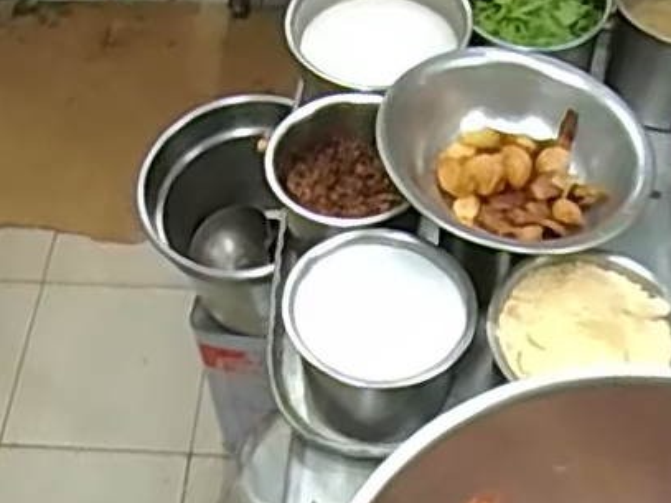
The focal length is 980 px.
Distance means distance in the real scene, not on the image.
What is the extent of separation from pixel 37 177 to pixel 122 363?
494 millimetres

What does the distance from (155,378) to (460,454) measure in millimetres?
1179

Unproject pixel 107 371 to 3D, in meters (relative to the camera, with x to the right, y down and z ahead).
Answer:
(-0.374, 0.198, 1.606)

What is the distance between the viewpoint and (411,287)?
0.540 meters

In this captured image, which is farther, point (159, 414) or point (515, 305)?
point (159, 414)

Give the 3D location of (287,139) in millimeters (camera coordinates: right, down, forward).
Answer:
(-30, -69, 611)

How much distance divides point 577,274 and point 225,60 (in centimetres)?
165.2

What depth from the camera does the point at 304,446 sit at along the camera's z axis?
1.874 feet

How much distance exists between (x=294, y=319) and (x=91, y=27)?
170.8cm

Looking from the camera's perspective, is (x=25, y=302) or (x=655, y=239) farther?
(x=25, y=302)

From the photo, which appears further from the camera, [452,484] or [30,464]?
[30,464]

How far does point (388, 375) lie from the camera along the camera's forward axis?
1.688 ft

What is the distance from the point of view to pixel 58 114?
6.372 ft

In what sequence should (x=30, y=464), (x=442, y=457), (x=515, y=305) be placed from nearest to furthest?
(x=442, y=457)
(x=515, y=305)
(x=30, y=464)

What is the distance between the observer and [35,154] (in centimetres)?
191.3

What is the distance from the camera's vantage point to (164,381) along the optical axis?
1.583 metres

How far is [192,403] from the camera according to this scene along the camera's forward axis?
1.563 m

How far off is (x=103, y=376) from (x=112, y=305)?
0.127 metres

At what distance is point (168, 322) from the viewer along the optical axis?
5.339ft

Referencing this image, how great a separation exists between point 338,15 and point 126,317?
3.521 ft

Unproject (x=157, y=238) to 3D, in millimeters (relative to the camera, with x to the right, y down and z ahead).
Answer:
(-202, -15, 1116)

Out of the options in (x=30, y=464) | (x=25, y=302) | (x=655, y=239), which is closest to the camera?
(x=655, y=239)

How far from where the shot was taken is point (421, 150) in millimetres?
560
